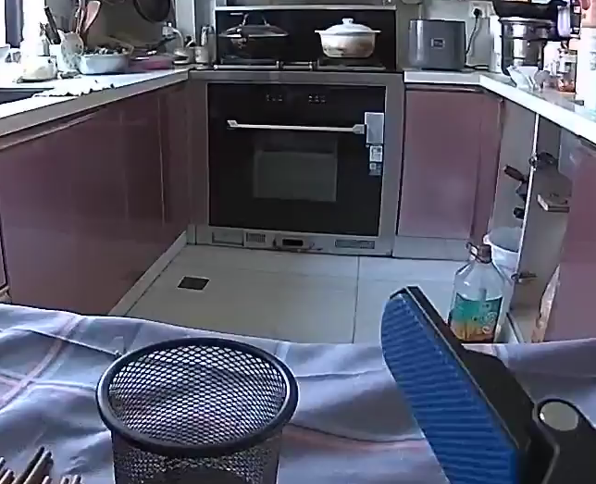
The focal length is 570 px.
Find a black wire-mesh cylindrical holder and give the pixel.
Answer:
[197, 455]

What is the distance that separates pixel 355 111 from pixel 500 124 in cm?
59.8

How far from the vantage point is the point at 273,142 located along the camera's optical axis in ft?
7.67

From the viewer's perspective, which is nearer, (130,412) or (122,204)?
(130,412)

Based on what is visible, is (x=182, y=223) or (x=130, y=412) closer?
(x=130, y=412)

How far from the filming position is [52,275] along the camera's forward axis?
133.2 cm

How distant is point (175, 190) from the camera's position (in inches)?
90.62

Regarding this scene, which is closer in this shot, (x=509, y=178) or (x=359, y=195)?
(x=509, y=178)

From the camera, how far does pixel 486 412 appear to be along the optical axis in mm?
85

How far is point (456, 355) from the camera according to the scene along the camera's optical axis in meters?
0.10

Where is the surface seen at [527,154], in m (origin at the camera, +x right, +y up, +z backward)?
(0.822, 0.268, -1.874)

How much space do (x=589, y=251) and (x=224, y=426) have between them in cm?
107.1

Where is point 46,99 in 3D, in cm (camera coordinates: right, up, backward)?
(-61.0, 34.3, -125.9)

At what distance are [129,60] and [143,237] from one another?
2.368 feet

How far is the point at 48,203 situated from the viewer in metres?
1.27

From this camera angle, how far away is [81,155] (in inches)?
56.04

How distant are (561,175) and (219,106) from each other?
1392mm

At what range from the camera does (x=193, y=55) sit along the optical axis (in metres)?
2.53
